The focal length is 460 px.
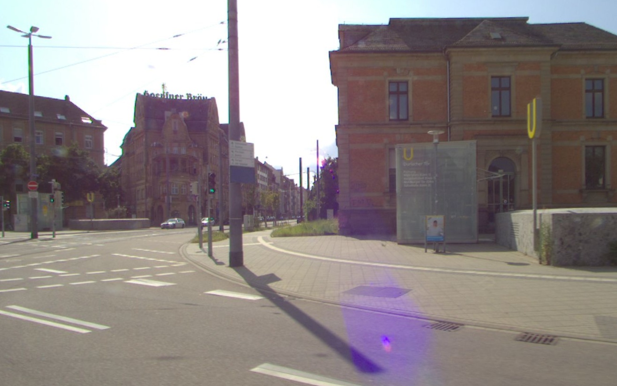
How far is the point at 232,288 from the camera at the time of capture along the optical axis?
10.5 metres

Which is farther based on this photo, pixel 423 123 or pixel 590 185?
pixel 590 185

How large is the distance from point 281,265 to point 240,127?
4355 mm

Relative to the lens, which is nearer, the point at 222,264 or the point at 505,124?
the point at 222,264

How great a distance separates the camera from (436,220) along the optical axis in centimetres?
1600

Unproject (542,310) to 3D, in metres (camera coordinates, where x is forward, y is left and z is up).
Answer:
(7.25, -3.87, -1.86)

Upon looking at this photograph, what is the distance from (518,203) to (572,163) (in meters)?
4.43

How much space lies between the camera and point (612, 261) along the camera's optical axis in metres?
11.1

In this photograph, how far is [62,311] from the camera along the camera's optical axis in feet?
26.0

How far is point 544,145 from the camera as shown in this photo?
2713 cm

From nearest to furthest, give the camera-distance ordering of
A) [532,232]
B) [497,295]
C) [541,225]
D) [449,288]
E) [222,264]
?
[497,295], [449,288], [541,225], [532,232], [222,264]

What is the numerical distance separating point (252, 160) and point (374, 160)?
14869 millimetres

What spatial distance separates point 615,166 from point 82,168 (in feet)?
210

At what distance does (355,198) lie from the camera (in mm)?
28661

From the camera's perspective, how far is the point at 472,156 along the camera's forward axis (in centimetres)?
1922

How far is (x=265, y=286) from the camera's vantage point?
1078cm

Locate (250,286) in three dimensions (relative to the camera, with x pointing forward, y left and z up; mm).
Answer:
(10805, 1331, -2105)

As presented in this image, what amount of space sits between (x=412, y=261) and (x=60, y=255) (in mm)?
13394

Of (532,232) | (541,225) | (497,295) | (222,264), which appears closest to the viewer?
(497,295)

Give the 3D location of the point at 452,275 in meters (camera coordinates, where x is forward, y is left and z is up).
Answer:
(10.91, -3.52, -1.92)

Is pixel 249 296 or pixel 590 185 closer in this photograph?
pixel 249 296

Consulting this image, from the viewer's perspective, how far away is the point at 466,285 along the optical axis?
961cm

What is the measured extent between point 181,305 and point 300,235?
20.4 metres
